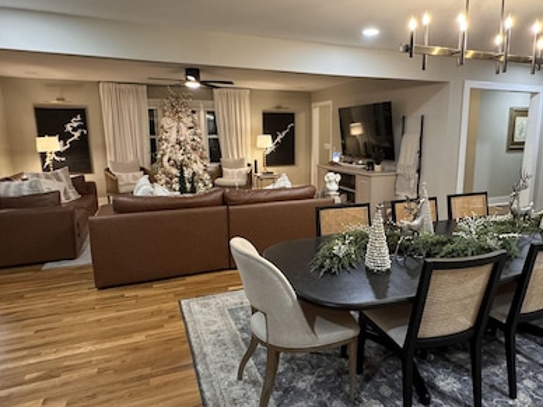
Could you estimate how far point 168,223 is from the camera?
143 inches

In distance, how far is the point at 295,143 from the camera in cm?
882

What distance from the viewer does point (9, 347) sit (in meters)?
2.70

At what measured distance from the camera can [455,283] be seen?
1631mm

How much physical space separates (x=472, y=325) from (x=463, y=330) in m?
0.06

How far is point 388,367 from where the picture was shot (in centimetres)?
228

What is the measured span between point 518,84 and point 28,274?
6604 millimetres

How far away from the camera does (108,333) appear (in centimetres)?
283

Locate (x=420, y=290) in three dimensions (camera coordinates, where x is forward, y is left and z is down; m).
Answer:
(1.60, -0.67, 0.38)

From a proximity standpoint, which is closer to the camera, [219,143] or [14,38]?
[14,38]

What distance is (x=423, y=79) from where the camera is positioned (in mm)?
4620

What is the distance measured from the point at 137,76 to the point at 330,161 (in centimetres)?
377

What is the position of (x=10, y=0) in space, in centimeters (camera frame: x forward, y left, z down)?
(294, 194, -153)

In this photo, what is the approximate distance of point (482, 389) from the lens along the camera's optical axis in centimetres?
202

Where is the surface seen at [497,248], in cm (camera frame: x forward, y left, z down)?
(193, -124, 24)

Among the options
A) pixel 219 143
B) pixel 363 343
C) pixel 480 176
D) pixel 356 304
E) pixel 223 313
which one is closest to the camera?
pixel 356 304

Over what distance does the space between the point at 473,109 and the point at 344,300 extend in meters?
6.10

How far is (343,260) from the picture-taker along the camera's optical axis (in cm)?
202

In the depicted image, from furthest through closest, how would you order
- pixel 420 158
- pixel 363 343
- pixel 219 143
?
pixel 219 143
pixel 420 158
pixel 363 343

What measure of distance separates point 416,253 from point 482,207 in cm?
159

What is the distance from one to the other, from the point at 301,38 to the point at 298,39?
74mm

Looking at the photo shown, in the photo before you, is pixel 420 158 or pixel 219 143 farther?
pixel 219 143

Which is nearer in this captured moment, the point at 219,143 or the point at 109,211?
the point at 109,211
